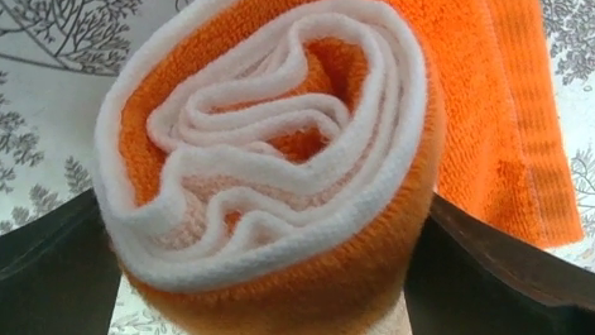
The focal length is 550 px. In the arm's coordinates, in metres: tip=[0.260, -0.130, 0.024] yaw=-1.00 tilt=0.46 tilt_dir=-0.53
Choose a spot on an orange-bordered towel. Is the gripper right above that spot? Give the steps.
Orange-bordered towel: at (288, 124)
Going straight down, the gripper lands at: (260, 186)
Error right in the picture ≈ -0.002 m
Error up in the picture ≈ 0.038 m
Picture right, in the arm's axes = (cos(yaw), sin(yaw)) = (cos(-1.00), sin(-1.00)) = (0.540, -0.841)
Picture up, in the arm's axes = (-sin(yaw), cos(yaw)) = (0.841, 0.540)
Move = error right × picture right + error up × picture up = -0.002 × (0.540, -0.841) + 0.038 × (0.841, 0.540) = (0.031, 0.022) m
Goal = tip + move = (0.260, -0.130) + (0.031, 0.022) = (0.291, -0.108) m
Length of the move = √(0.031² + 0.022²) = 0.038 m
Lined up (within 0.02 m)? 0.038 ≥ 0.02, so no
